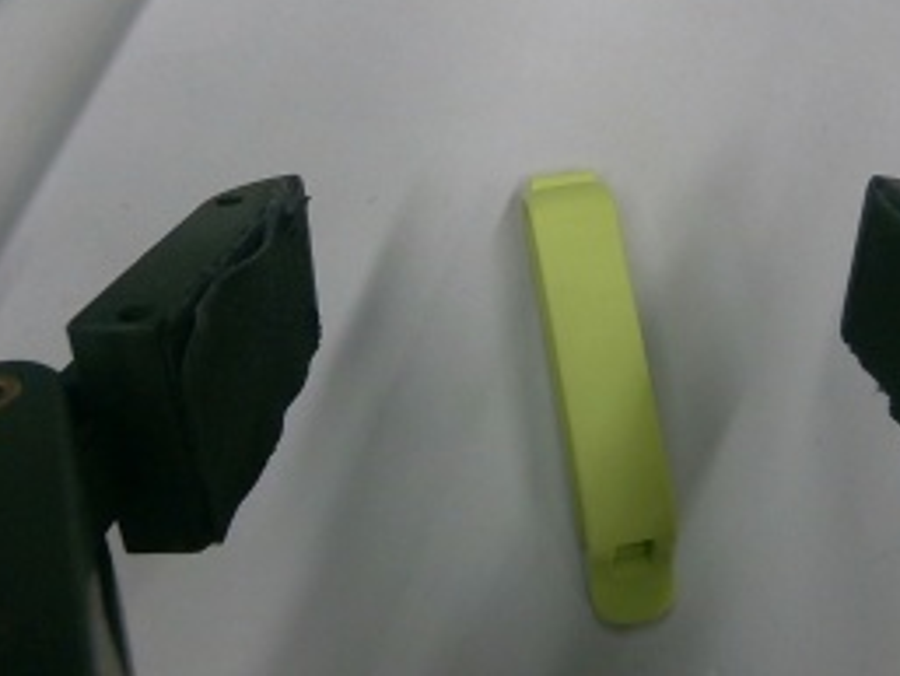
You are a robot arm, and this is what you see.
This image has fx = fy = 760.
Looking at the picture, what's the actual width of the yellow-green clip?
roughly 1.3 centimetres
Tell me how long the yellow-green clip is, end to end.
roughly 6.8 centimetres
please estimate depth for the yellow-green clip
roughly 10.8 centimetres
